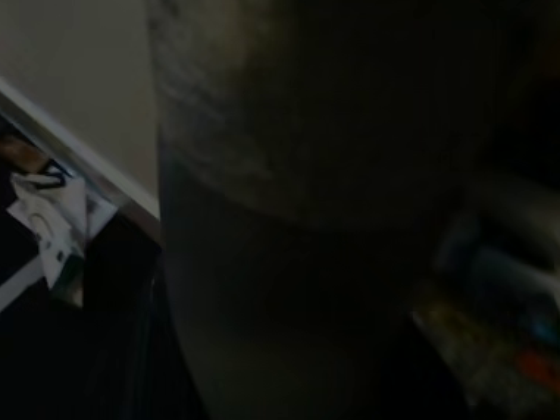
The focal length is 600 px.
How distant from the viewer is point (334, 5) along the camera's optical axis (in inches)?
2.94

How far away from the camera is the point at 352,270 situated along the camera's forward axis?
7.0 centimetres

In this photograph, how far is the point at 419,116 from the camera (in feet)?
0.267

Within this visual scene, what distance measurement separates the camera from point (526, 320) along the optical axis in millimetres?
575

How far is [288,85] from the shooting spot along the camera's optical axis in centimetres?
7.8

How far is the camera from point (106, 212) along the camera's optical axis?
807 mm

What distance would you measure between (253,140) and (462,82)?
29mm

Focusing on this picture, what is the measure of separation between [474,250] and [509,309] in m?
0.096

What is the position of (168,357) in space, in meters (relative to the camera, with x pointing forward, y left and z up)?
(0.068, 0.013, -0.017)

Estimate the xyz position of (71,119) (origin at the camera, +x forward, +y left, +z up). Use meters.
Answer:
(0.745, 0.267, 0.116)

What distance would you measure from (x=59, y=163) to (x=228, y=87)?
80.3 centimetres

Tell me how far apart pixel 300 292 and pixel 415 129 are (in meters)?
0.029

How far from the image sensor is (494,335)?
0.583 meters

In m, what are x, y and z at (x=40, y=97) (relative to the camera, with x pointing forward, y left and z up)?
(0.768, 0.318, 0.149)

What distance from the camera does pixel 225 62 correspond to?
3.15 inches

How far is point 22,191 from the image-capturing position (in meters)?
0.800

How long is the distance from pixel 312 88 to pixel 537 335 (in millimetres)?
551
